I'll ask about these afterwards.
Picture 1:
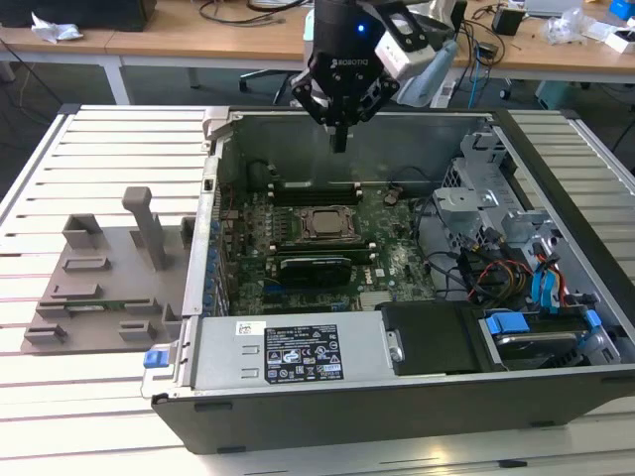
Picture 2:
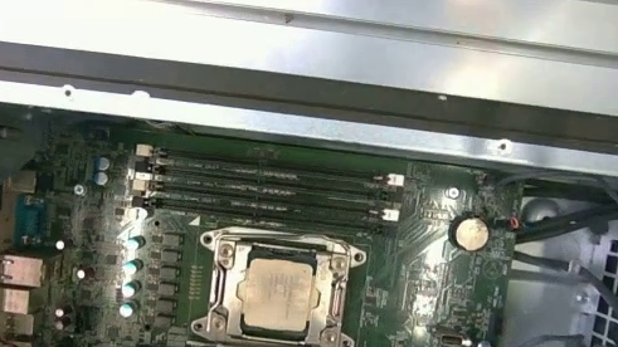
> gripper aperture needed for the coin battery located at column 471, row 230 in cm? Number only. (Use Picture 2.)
2.4
